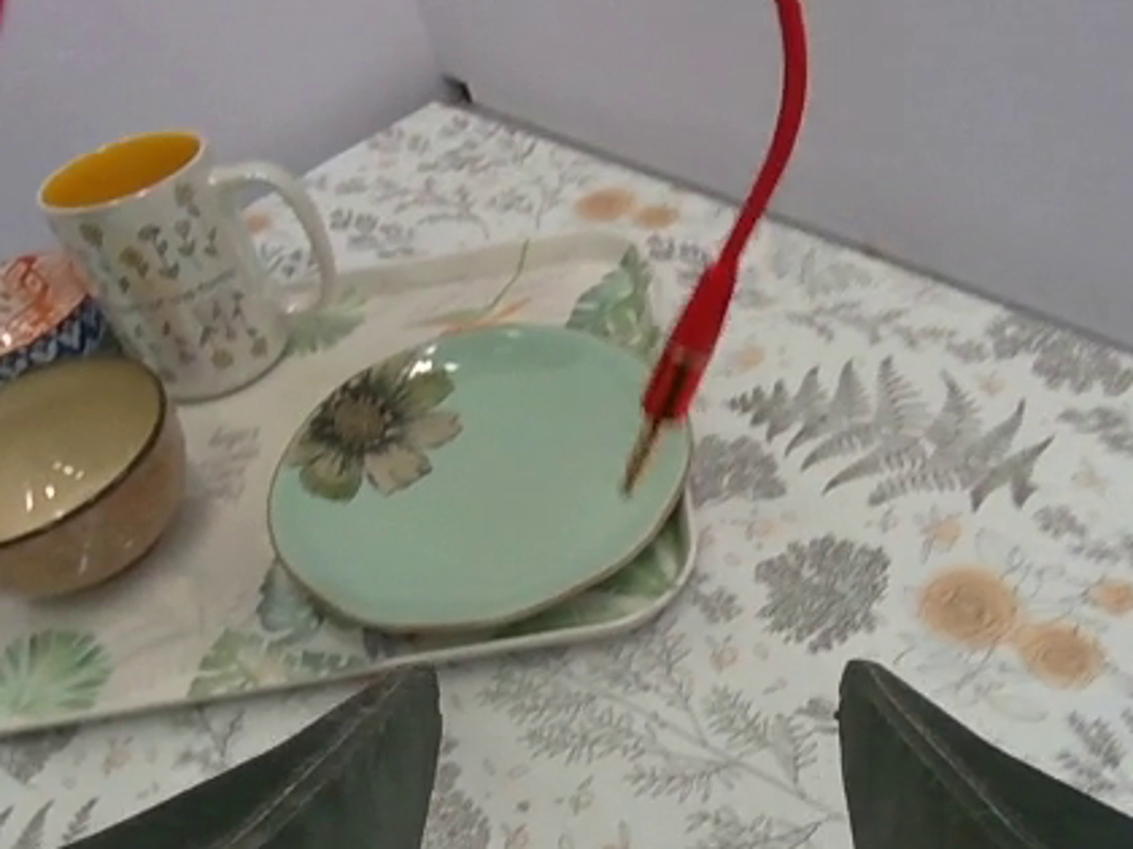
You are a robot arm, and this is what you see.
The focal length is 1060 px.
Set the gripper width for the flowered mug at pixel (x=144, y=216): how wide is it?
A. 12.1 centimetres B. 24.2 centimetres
A
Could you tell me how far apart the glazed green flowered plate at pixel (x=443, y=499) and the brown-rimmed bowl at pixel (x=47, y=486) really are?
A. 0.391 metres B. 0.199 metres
B
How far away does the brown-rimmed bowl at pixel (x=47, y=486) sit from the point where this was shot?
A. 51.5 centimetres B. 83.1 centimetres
A
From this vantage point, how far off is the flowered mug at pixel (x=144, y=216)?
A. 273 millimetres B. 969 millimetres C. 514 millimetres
C
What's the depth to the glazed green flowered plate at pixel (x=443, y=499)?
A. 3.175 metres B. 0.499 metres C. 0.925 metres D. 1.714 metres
B
